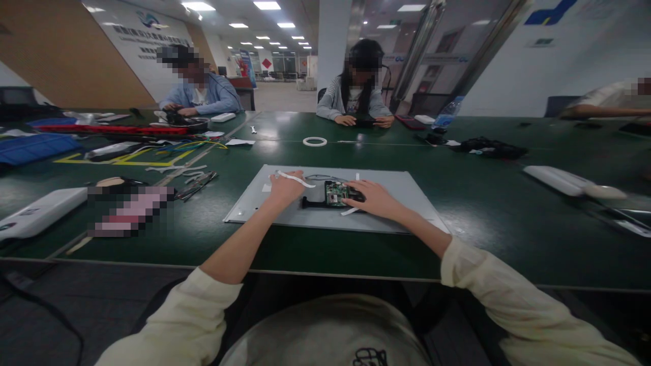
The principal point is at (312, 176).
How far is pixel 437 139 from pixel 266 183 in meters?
0.776

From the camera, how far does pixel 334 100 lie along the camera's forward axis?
3.768 feet

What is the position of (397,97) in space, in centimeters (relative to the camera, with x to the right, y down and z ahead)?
(152.4, -187.8, 282.7)

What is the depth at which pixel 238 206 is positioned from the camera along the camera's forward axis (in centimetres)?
36.3

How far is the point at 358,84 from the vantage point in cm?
100.4

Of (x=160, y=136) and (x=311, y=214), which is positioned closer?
(x=311, y=214)

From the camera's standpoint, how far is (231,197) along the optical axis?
40.4 centimetres

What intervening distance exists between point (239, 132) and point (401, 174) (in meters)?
0.779

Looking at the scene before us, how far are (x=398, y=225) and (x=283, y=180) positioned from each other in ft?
0.876

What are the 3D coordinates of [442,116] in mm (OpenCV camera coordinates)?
(714, -436, 864)

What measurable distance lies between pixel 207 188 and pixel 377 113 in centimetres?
111.8

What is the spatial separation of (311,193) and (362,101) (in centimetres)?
116.6

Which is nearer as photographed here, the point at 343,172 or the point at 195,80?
the point at 343,172

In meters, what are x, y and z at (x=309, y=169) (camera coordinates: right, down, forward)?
(-0.010, -0.031, 0.511)

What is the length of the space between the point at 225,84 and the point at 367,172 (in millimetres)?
1358

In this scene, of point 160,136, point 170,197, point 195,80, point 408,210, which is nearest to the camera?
point 408,210

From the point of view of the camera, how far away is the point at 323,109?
3.374 ft

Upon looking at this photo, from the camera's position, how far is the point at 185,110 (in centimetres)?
107.1

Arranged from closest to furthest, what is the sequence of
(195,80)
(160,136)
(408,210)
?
(408,210) → (160,136) → (195,80)

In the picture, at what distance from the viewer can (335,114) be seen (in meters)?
0.957

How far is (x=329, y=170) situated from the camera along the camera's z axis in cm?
49.9

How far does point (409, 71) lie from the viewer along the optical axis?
8.280 feet
